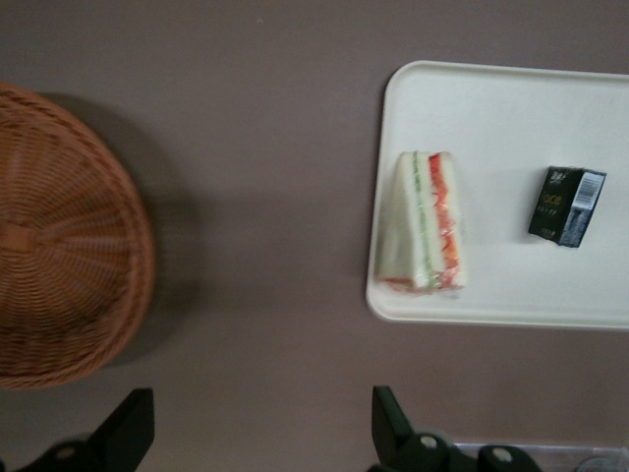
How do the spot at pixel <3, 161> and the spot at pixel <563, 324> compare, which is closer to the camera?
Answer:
The spot at pixel <3, 161>.
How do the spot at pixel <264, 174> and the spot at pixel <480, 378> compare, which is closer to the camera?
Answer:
The spot at pixel <264, 174>.
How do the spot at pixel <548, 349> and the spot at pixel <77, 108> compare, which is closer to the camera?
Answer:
The spot at pixel <77, 108>.
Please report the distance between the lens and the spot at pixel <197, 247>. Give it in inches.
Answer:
~16.1 inches.
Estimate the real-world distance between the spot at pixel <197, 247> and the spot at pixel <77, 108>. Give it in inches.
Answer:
~7.0 inches.
